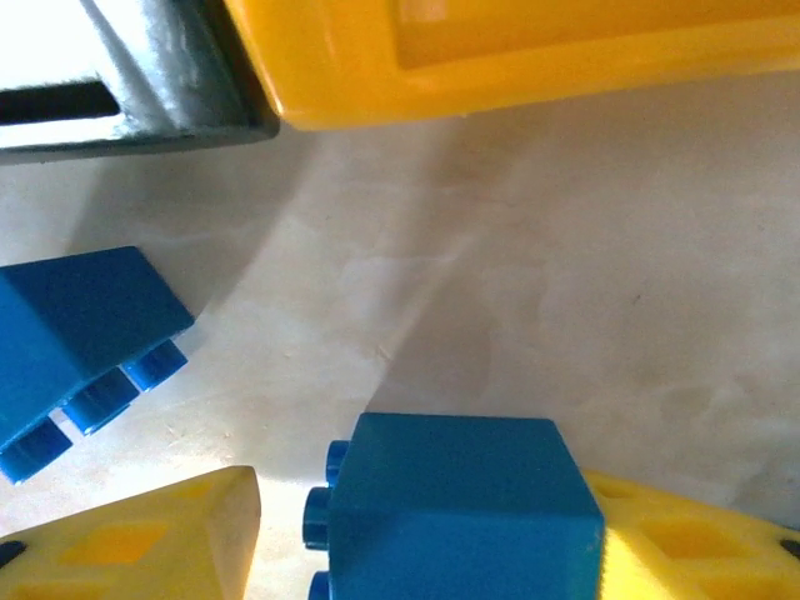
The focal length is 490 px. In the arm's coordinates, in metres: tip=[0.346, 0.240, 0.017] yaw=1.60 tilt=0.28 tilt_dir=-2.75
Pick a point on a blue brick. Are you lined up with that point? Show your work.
Blue brick: pixel (456, 500)
Going straight down, the gripper lands at: (403, 491)
Gap right in the image: about 0.009 m
Gap up in the image: about 0.013 m
Image right, in the arm's axes = (cos(yaw), sin(yaw)) = (cos(1.60), sin(1.60)) = (-0.029, 1.000)
Image up, in the arm's axes = (-sin(yaw), cos(yaw)) = (-1.000, -0.029)
Move = gap right * image right + gap up * image up = 0.009 * (-0.029, 1.000) + 0.013 * (-1.000, -0.029) = (-0.013, 0.009) m
Target = tip + move = (0.346, 0.240) + (-0.013, 0.009) = (0.333, 0.249) m
Distance to move = sqrt((-0.013)^2 + 0.009^2) = 0.016 m
Lined up (within 0.02 m)? 0.016 < 0.02, so yes
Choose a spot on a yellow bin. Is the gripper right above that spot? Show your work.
Yellow bin: pixel (499, 50)
Going straight down, the gripper lands at: (403, 491)
Gap right in the image: about 0.012 m
Gap up in the image: about 0.069 m
Image right, in the arm's axes = (cos(yaw), sin(yaw)) = (cos(1.60), sin(1.60)) = (-0.029, 1.000)
Image up, in the arm's axes = (-sin(yaw), cos(yaw)) = (-1.000, -0.029)
Move = gap right * image right + gap up * image up = 0.012 * (-0.029, 1.000) + 0.069 * (-1.000, -0.029) = (-0.069, 0.010) m
Target = tip + move = (0.346, 0.240) + (-0.069, 0.010) = (0.277, 0.250) m
Distance to move = sqrt((-0.069)^2 + 0.010^2) = 0.070 m
Lined up (within 0.02 m)? 0.070 >= 0.02, so no
